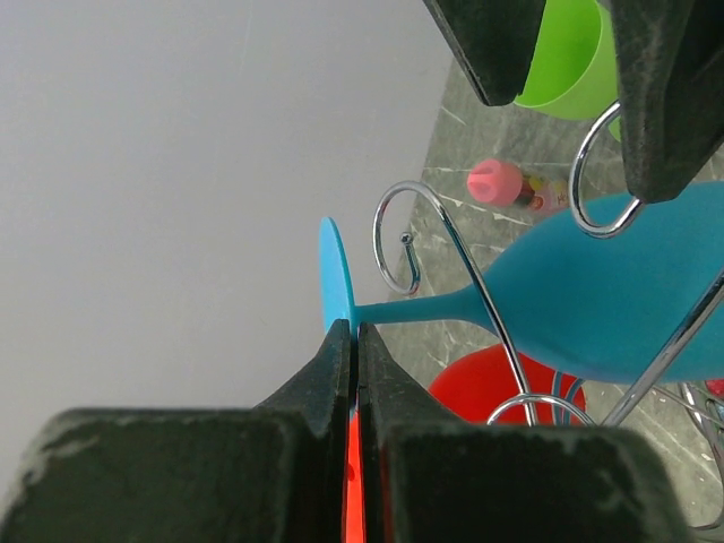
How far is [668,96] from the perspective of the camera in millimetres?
79

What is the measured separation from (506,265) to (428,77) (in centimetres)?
53.0

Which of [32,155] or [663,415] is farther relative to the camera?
[32,155]

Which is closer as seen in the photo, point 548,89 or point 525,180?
point 548,89

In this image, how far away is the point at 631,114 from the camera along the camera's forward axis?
83 mm

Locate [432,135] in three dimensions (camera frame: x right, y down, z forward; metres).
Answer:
(0.108, -0.209, 0.663)

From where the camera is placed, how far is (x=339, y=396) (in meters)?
0.086

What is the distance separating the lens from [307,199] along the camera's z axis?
0.601m

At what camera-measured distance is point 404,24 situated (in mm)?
579

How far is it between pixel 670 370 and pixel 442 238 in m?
0.481

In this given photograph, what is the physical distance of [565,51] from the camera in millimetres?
365

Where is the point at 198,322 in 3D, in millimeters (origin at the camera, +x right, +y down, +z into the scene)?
(-214, 64, 581)

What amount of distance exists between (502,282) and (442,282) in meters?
0.468

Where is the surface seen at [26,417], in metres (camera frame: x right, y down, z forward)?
(-0.391, 0.168, 0.512)

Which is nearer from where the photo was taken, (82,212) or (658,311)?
(658,311)

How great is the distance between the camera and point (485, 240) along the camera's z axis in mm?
573

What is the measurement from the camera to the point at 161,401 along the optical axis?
59.3 centimetres

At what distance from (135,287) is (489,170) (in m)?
0.419

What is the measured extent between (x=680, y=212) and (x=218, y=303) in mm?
528

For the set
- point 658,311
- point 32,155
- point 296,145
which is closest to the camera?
point 658,311

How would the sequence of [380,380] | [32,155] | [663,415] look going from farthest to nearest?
[32,155] > [663,415] > [380,380]

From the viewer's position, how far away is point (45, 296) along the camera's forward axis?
1.577 feet

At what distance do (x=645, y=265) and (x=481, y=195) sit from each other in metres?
0.276
